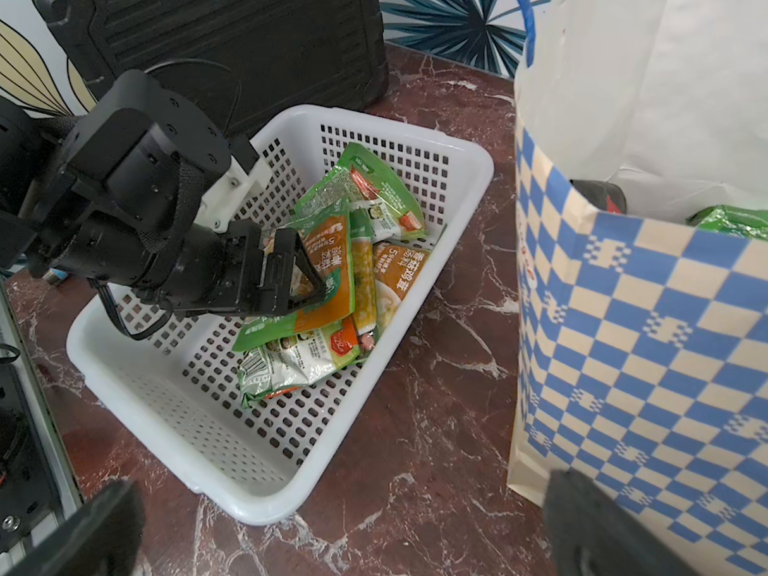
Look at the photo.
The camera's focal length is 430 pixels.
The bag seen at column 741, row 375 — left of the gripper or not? no
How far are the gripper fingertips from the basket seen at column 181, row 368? approx. 15.7 inches
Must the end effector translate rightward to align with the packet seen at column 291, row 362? no
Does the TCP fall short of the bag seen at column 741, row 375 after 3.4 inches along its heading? no
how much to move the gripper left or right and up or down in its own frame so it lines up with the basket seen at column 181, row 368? left by 6.8 inches, down by 8.5 inches
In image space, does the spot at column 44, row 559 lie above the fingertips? no
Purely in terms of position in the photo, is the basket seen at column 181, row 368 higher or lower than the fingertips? higher
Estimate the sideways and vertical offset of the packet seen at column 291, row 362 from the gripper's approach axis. left by 2.0 inches, down by 7.1 inches
